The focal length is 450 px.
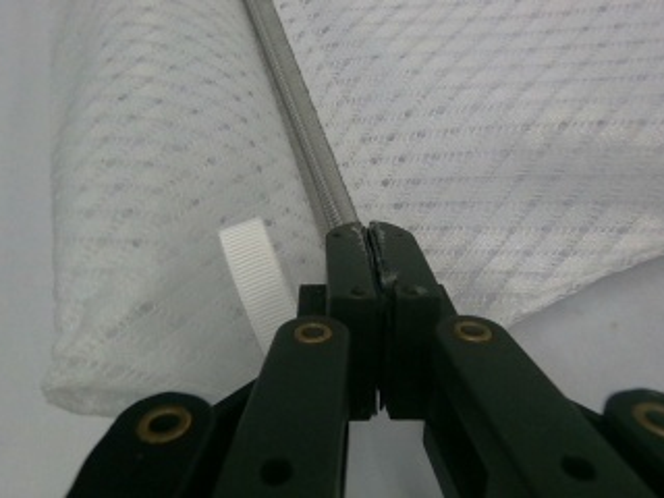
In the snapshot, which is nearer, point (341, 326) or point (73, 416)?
point (341, 326)

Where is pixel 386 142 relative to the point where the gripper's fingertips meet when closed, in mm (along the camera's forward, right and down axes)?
(9, 4, -35)

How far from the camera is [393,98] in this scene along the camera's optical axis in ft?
0.437

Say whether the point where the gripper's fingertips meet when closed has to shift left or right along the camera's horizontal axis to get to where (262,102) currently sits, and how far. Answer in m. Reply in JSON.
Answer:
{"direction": "left", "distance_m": 0.031}

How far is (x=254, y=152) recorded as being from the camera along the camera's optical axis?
0.116m

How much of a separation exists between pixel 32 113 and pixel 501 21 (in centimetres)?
16.8

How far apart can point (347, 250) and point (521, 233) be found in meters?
0.040

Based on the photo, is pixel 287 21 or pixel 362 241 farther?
pixel 287 21

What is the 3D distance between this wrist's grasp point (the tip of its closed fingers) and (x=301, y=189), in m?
0.028

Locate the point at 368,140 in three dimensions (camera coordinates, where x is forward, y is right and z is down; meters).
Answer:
(0.121, 0.010, -0.029)

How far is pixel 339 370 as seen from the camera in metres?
0.059

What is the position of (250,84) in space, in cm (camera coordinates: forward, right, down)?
(13.6, -2.5, -5.0)

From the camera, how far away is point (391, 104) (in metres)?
0.132

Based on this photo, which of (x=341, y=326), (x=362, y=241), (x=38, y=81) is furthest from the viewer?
(x=38, y=81)

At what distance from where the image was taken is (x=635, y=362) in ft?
0.312

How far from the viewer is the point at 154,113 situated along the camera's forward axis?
114 millimetres

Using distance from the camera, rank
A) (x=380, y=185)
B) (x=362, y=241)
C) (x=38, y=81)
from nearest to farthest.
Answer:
1. (x=362, y=241)
2. (x=380, y=185)
3. (x=38, y=81)

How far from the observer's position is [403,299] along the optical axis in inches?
2.72

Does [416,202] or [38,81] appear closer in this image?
[416,202]

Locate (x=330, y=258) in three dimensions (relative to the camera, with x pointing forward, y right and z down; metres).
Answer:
(0.083, 0.000, 0.002)

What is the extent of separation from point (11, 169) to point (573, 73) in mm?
185

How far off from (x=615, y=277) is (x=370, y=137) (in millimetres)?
68

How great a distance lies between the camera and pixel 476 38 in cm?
13.6

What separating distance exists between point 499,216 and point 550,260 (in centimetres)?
1.4

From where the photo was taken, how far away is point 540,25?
13.3 cm

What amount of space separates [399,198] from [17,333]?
11.6 centimetres

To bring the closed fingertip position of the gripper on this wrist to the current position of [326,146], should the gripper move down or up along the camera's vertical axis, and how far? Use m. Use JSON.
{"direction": "up", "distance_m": 0.034}
